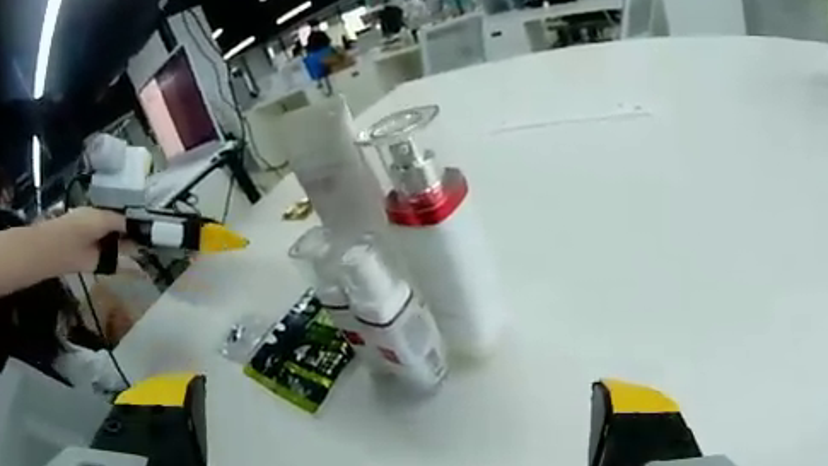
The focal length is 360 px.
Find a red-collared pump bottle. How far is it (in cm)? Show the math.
Location: (439, 238)
Opposite edges: (398, 250), (479, 220)
Apparent span = √((479 - 398)² + (250 - 220)²) = 86 px
True span ≈ 4.6 cm
Distance from the camera = focal length × true span / apparent span = 360 × 4.6 / 86 = 19.3 cm
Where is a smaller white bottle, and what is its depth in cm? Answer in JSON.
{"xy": [396, 326], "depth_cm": 18.6}
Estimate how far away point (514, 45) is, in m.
2.085
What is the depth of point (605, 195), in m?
0.319
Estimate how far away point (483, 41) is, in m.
1.836
